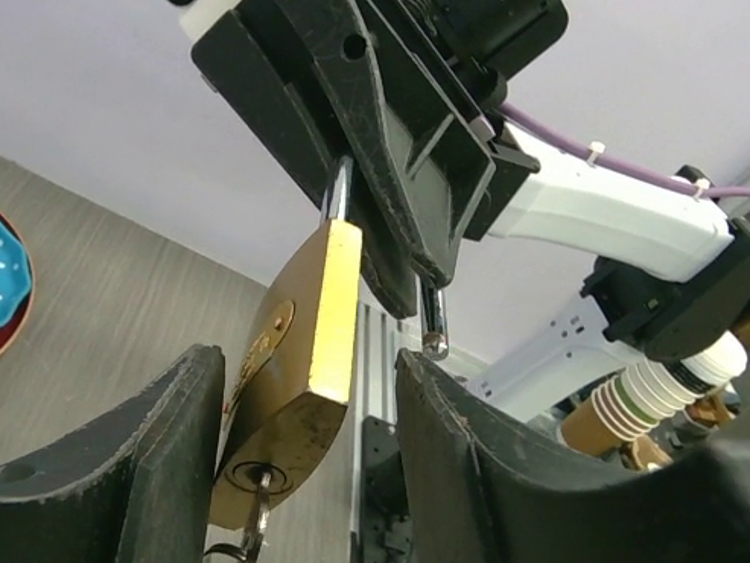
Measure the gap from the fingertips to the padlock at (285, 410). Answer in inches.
1.4
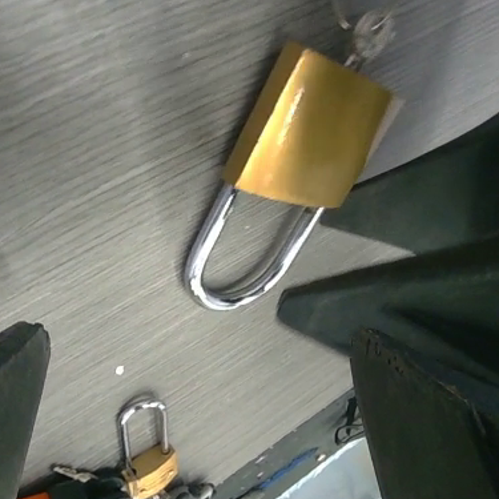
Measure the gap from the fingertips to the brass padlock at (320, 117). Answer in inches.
3.3
